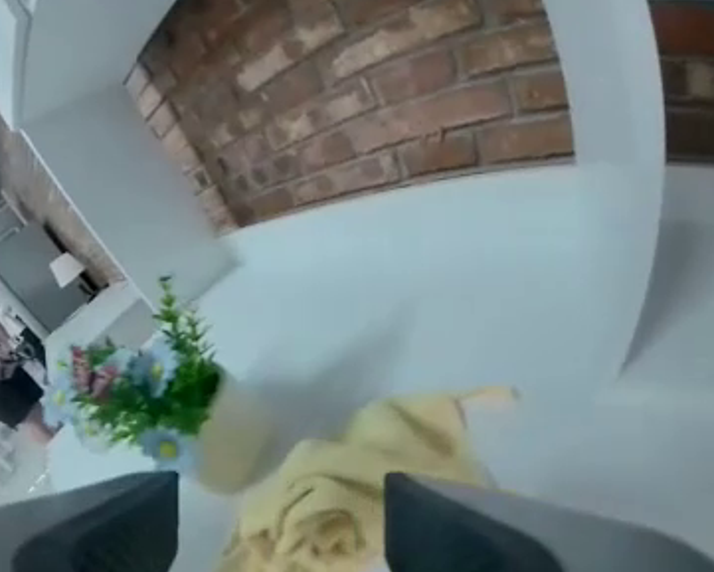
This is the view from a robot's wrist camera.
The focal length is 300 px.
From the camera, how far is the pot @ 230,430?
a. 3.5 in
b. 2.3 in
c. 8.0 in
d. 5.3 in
c
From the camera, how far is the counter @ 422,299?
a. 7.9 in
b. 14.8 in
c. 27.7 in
b
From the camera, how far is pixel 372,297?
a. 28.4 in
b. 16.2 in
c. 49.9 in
b
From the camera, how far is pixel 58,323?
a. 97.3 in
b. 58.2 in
b
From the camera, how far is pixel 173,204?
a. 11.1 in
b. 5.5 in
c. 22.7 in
c
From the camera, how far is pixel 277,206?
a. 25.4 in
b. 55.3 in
a
